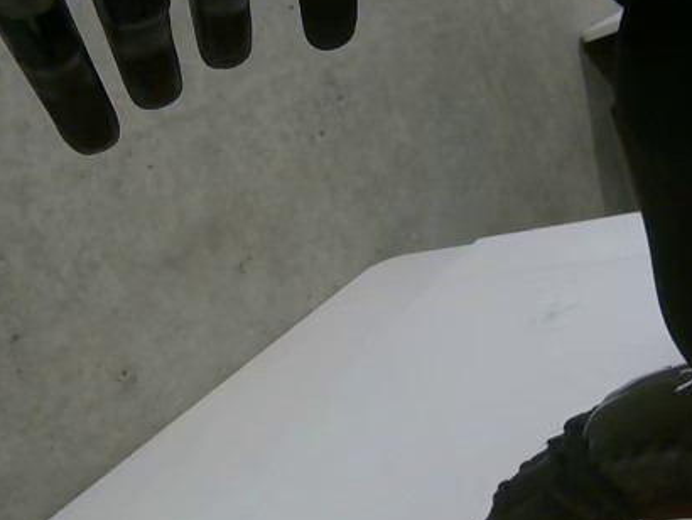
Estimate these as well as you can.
Prompt: Give me the depth of pixel (x=26, y=252). Measure in mm.
Response: about 650 mm

Prompt: At what distance from the camera does pixel (x=519, y=186) appear? Measure in mm.
Response: about 1363 mm

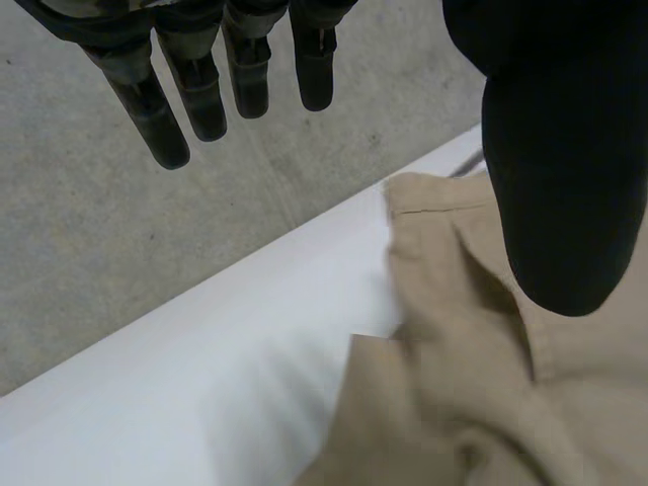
Prompt: Give me the depth of pixel (x=56, y=275). Measure in mm.
Response: about 552 mm

Prompt: At what distance from the camera does pixel (x=72, y=99) appear? Measure in mm.
Response: about 528 mm

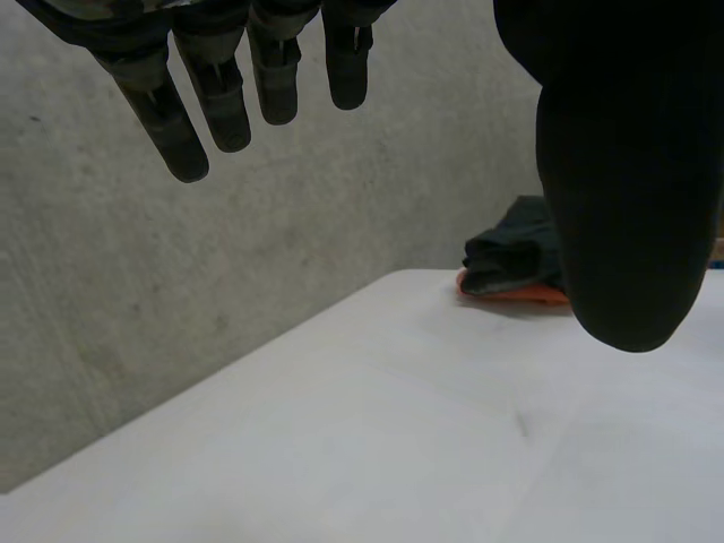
Prompt: Give me the depth of pixel (x=57, y=264). Measure in mm.
Response: about 577 mm

Prompt: At what distance from the camera does pixel (x=502, y=80) appear? Measure in mm.
Response: about 1369 mm

